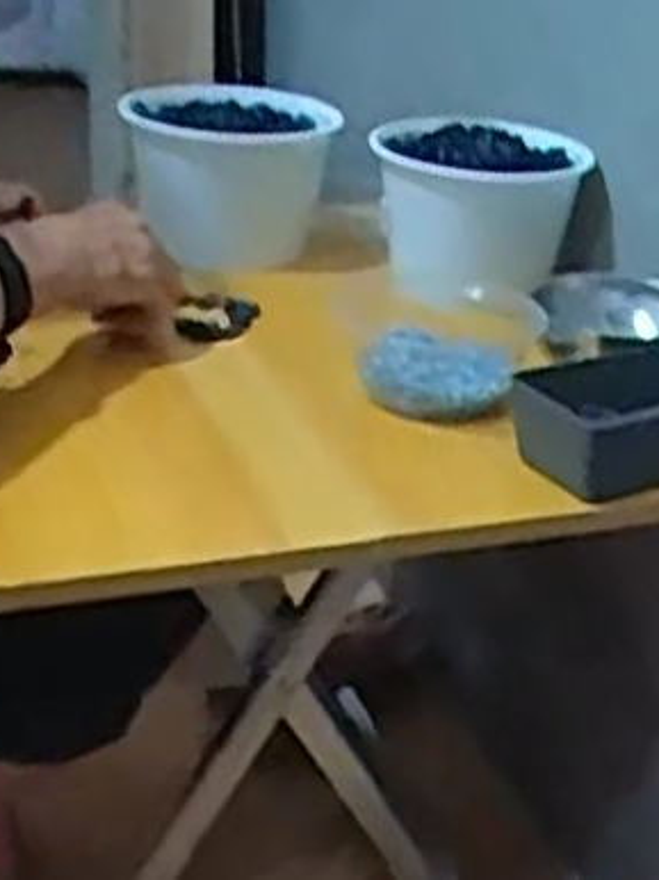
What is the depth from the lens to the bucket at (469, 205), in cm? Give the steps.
Edges: (379, 166), (598, 166)
Actual span across the view ≈ 16.8 cm
Span in pixels = 598 - 379 = 219 px
Focal length ≈ 1580 px
Depth = focal length · actual span / span in pixels = 1580 · 16.8 / 219 = 121.2 cm
